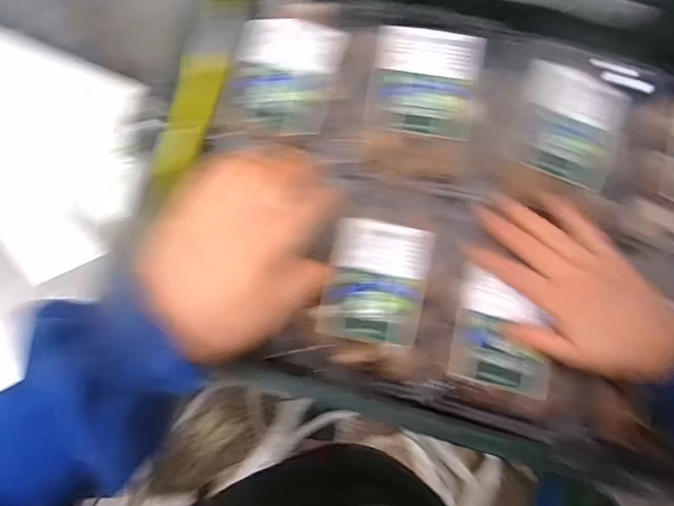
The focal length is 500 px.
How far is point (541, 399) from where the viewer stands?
41.8cm

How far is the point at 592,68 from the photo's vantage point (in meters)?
0.469

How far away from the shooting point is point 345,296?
419mm

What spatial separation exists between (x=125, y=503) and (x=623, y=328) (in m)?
1.294

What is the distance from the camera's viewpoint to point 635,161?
0.460 metres

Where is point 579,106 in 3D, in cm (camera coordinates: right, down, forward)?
(21.2, -12.9, 45.3)

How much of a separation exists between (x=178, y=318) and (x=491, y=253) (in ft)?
0.946

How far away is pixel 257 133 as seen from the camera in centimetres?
42.6

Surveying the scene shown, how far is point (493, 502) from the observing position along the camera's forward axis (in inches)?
53.29

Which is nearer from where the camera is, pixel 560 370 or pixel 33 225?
pixel 560 370

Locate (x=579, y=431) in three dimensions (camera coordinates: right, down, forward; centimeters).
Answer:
(20.0, 14.8, 42.6)

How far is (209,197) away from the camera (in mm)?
283

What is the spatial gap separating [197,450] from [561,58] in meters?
1.276

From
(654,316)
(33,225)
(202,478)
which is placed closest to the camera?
(654,316)

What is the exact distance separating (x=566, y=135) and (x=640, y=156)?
72 millimetres

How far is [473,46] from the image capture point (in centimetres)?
45.4

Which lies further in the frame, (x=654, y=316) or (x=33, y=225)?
(x=33, y=225)

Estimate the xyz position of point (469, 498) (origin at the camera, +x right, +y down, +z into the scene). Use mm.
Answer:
(347, 648, 1345)

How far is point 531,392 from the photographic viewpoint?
0.418 meters

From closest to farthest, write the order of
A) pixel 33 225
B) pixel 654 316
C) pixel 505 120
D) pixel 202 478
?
pixel 654 316 < pixel 505 120 < pixel 33 225 < pixel 202 478

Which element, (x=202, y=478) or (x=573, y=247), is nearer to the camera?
(x=573, y=247)

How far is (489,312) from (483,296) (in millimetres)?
14

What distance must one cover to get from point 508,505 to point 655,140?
119.8 centimetres
